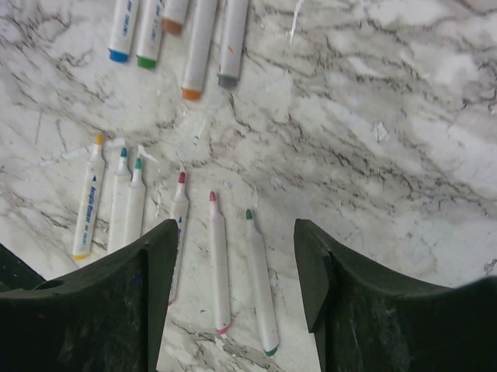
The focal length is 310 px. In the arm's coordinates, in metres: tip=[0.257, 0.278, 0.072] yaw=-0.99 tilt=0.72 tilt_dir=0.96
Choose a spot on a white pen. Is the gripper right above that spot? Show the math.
White pen: pixel (95, 164)
Where the gripper would land: (265, 197)
Error right in the picture ≈ -0.127 m
Error up in the picture ≈ 0.018 m
Picture right, in the arm's axes = (cos(yaw), sin(yaw)) = (cos(-0.99), sin(-0.99)) = (0.549, -0.836)
Picture up, in the arm's axes = (-sin(yaw), cos(yaw)) = (0.836, 0.549)
Move = error right × picture right + error up × picture up = -0.127 × (0.549, -0.836) + 0.018 × (0.836, 0.549) = (-0.055, 0.116) m
Goal = tip + move = (0.257, 0.278) + (-0.055, 0.116) = (0.202, 0.394) m
Distance to move = √((-0.055)² + 0.116²) = 0.128 m
Lined up (within 0.02 m)? 0.128 ≥ 0.02, so no
